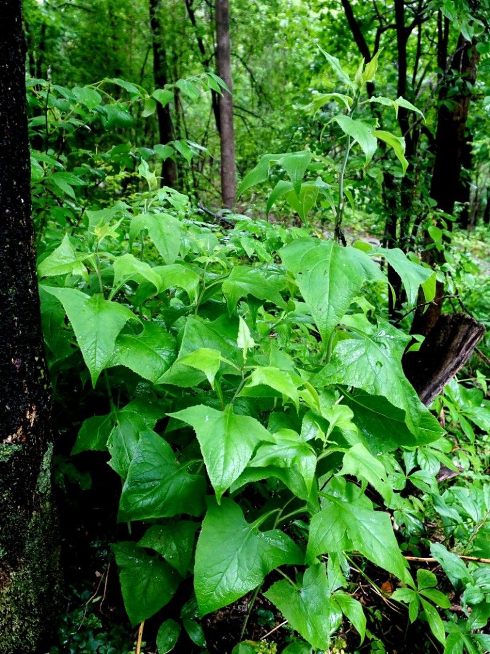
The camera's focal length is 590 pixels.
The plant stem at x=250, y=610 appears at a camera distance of 1.32 m.
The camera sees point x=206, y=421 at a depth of 1.07 m.
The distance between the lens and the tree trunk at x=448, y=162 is 3.05 m.
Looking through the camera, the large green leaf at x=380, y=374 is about 1.21 m away.
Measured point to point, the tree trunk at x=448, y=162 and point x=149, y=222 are 2.25 m apart.
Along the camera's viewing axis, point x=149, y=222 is 1.29 m out.
